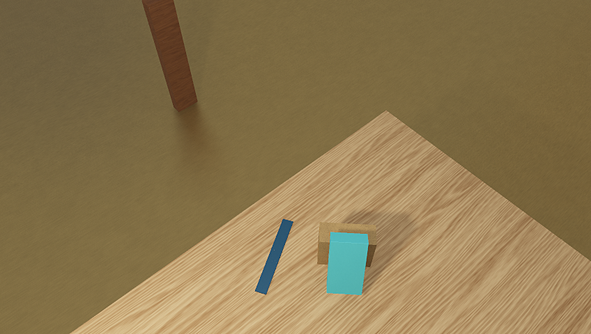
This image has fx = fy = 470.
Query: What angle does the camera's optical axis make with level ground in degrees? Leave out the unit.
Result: 53
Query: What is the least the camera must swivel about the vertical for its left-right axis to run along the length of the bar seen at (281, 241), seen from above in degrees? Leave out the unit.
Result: 72
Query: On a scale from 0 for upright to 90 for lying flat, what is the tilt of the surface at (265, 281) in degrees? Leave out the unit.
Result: 90
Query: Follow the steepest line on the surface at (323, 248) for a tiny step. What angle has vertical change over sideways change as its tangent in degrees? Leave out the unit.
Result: 90
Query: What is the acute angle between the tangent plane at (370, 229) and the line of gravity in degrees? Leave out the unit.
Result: 90
